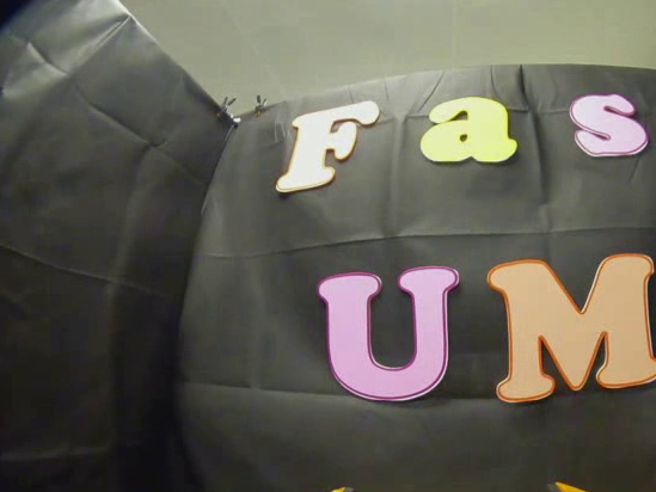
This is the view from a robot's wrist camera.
the surface at (296,256) minus the surface at (617,489) depth: 19.8 in
